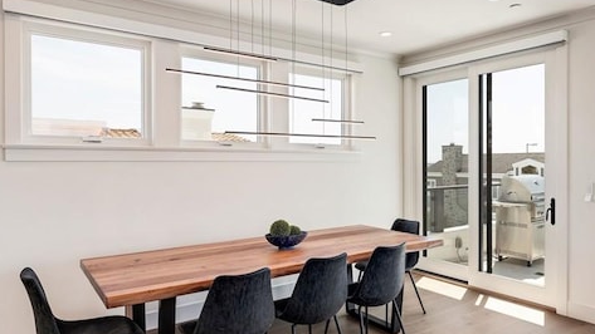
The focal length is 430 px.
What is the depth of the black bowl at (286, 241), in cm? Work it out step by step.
Edge pixels: (265, 238), (307, 234)
Actual size ≈ 29.7 cm
Size in the image = √((307 − 265)² + (238 − 234)²) = 42 px
Depth = focal length × actual size / size in the image = 430 × 29.7 / 42 = 304.1 cm
